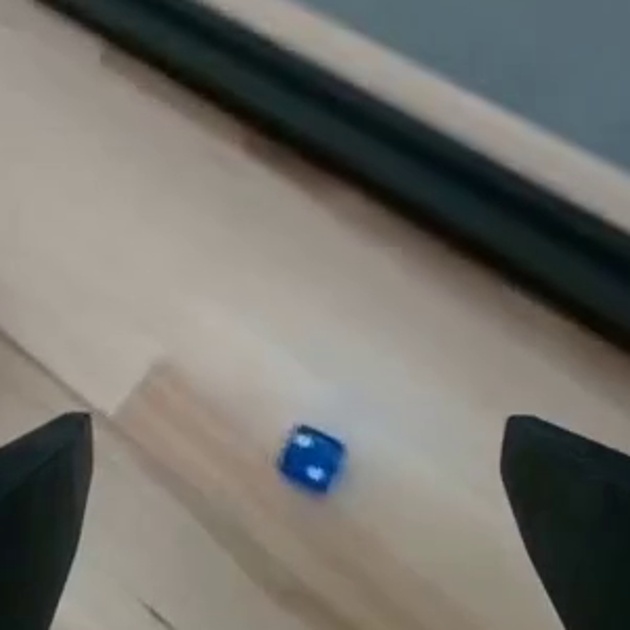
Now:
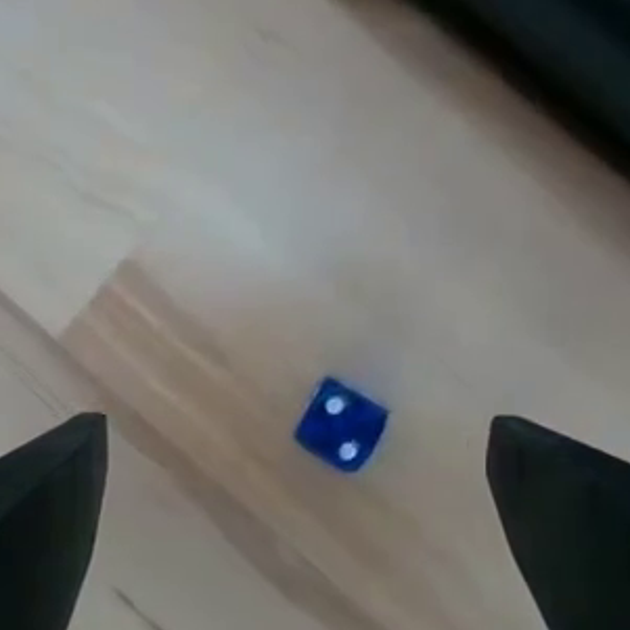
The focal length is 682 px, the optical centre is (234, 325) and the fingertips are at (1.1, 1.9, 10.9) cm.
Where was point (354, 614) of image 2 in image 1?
[336, 619]
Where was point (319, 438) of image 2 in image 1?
[295, 468]
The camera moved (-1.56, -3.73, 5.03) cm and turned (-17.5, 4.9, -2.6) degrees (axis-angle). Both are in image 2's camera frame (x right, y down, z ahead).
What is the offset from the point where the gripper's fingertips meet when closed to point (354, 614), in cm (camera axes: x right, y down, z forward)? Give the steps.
Same point in image 1: (336, 619)
Lens distortion: small
Without the rotation = (336, 619) rotated by (17.5, -4.9, 2.6) degrees = (263, 396)
Disparity in y = 396 - 614 = -218 px
Pixels from centre = 396 - 325 = 71 px
Depth = (focal length * move down - pixels from centre * move ahead) / disparity = (682 * (-3.73) - 71 * 5.03) / (-218) = (-2543.86 - 357.13) / (-218) = -2900.99 / (-218) = 13.3 cm
Right of the camera = (x - centre x) * depth / focal length = (354 - 234) * 13.3 / 682 = 2.3 cm
Down from the camera = (y - centre y) * depth / focal length = (614 - 325) * 13.3 / 682 = 5.6 cm
Offset = (right, down, depth) - fingertips = (2.3, 5.6, 13.3) - (1.1, 1.9, 10.9) = (1.2, 3.7, 2.4) cm
Between the fingers? no
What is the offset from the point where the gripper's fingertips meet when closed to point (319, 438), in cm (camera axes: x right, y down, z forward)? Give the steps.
Same point in image 1: (295, 468)
Lens distortion: small
Without the rotation = (295, 468) rotated by (17.5, -4.9, 2.6) degrees = (234, 258)
Disparity in y = 258 - 438 = -180 px
Pixels from centre = 258 - 325 = -67 px
Depth = (focal length * move down - pixels from centre * move ahead) / disparity = (682 * (-3.73) - (-67) * 5.03) / (-180) = (-2543.86 - (-337.01)) / (-180) = -2206.85 / (-180) = 12.3 cm
Right of the camera = (x - centre x) * depth / focal length = (319 - 234) * 12.3 / 682 = 1.5 cm
Down from the camera = (y - centre y) * depth / focal length = (438 - 325) * 12.3 / 682 = 2.0 cm
Offset = (right, down, depth) - fingertips = (1.5, 2.0, 12.3) - (1.1, 1.9, 10.9) = (0.4, 0.1, 1.4) cm
Between the fingers? maybe
